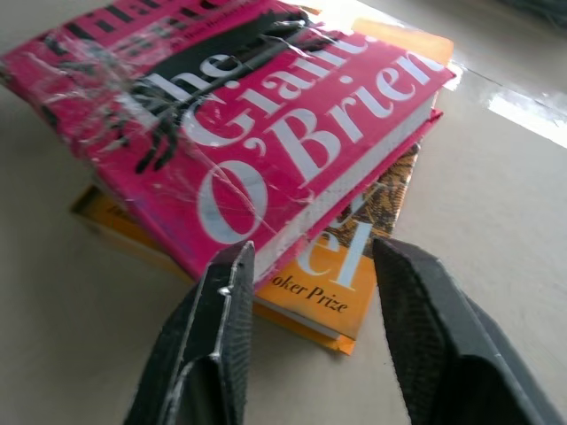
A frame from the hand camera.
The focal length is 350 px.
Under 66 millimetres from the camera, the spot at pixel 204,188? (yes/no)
No.
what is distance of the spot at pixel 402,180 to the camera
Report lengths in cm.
About 16.4 centimetres.
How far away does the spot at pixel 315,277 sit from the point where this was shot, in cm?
About 13.8 centimetres.
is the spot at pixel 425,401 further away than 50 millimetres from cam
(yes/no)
Yes.
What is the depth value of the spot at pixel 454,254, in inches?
About 6.5 inches.
